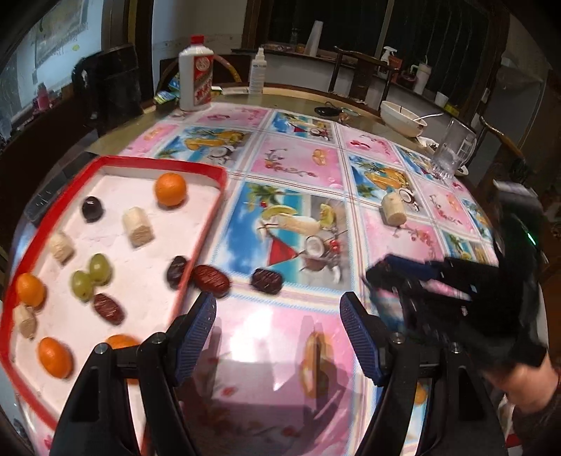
Input: What's the distance to the red tray at x=207, y=223 from the camera position? A rough figure will do. Answer in a sentence.
Output: The red tray at x=207, y=223 has a depth from the camera of 17 centimetres.
Input: What's the as-the-crow-flies distance from the red tray at x=207, y=223 to point x=312, y=392? A rough figure will do. Answer in a sentence.
Output: The actual distance between the red tray at x=207, y=223 and point x=312, y=392 is close to 16 centimetres.
Input: Looking at this photo, what's the depth of the desk at x=301, y=154? A rough figure will do. Answer in a sentence.
Output: From where the picture was taken, the desk at x=301, y=154 is about 32 centimetres away.
Input: Does the gap between the lens and point x=312, y=392 exceed 30 centimetres?
Output: No.
Input: Depth reading at point x=295, y=102? A rough figure will do. Tell me briefly.
Output: The range from the camera to point x=295, y=102 is 52 centimetres.
Input: Which of point x=202, y=190 and point x=305, y=177 is the camera farther from? Answer in a sentence.
Output: Checking point x=202, y=190 against point x=305, y=177, the farther from the camera turns out to be point x=305, y=177.
Input: Tell me the distance from the camera to point x=385, y=260. A rough figure will do. Answer in a sentence.
Output: Relative to the camera, point x=385, y=260 sits at a depth of 19 centimetres.
Input: Work out how far point x=126, y=317 is from the camera's viewpoint. A rough figure will do. Tell me briefly.
Output: Looking through the camera, point x=126, y=317 is about 13 centimetres away.
